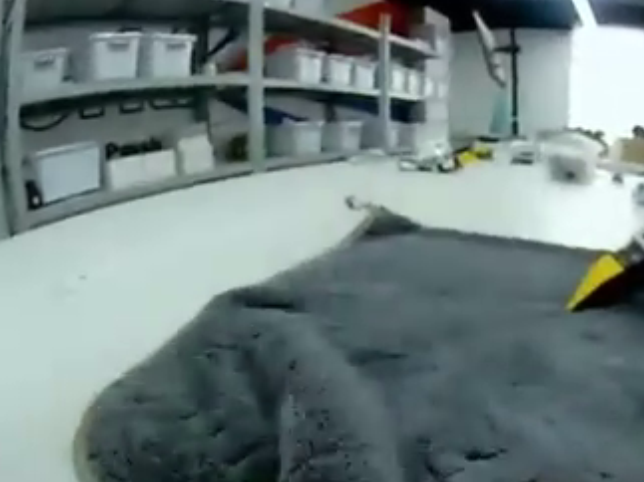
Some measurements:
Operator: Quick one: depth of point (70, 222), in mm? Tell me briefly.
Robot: From the viewpoint of this photo, point (70, 222) is 836 millimetres away.
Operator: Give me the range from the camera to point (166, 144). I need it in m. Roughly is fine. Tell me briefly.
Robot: Along the camera's viewing axis, point (166, 144) is 2.81 metres out.
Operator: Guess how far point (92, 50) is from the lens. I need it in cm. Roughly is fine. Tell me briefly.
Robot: Seen from the camera, point (92, 50) lies at a depth of 171 centimetres.
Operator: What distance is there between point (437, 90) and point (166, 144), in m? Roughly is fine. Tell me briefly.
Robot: The segment joining point (437, 90) and point (166, 144) has a length of 3.35 metres.
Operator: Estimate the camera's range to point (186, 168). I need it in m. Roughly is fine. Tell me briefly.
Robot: In this image, the depth of point (186, 168) is roughly 2.59 metres.
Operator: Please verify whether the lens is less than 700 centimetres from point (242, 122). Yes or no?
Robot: yes
